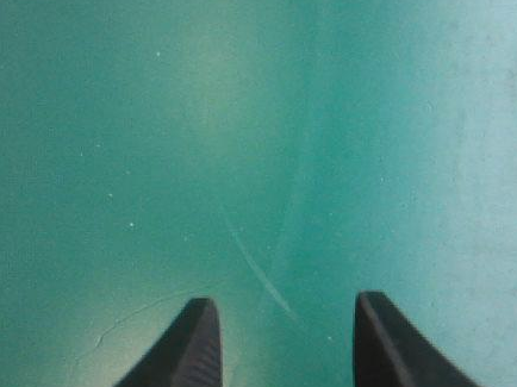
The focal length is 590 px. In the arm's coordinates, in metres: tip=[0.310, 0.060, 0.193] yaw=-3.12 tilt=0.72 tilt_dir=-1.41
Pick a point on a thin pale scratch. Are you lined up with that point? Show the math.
Thin pale scratch: pixel (259, 270)
Going straight down, the gripper lands at: (326, 367)
Error right in the picture ≈ -0.027 m
Error up in the picture ≈ 0.042 m
Picture right, in the arm's axes = (cos(yaw), sin(yaw)) = (cos(-3.12), sin(-3.12)) = (-1.000, -0.022)
Picture up, in the arm's axes = (-sin(yaw), cos(yaw)) = (0.022, -1.000)
Move = error right · picture right + error up · picture up = -0.027 · (-1.000, -0.022) + 0.042 · (0.022, -1.000) = (0.028, -0.041) m
Target = tip + move = (0.310, 0.060) + (0.028, -0.041) = (0.338, 0.019) m
Distance to move = √(0.028² + (-0.041)²) = 0.050 m
Lined up (within 0.02 m)? 0.050 ≥ 0.02, so no
